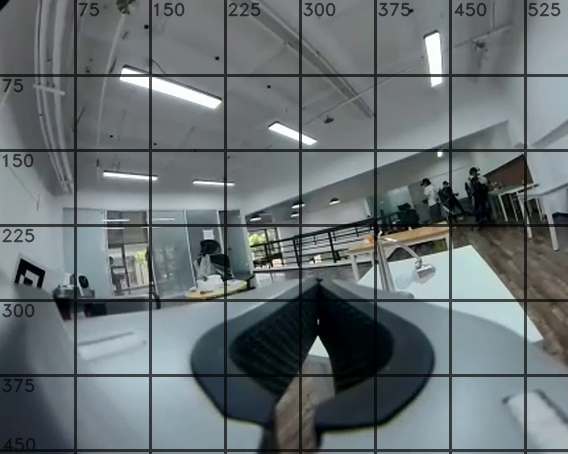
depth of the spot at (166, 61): 2.05 m
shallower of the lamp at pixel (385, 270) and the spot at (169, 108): The lamp at pixel (385, 270)
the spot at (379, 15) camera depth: 1.35 m
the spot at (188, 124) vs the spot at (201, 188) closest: The spot at (188, 124)
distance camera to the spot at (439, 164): 4.10 m
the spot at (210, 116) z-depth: 3.55 m
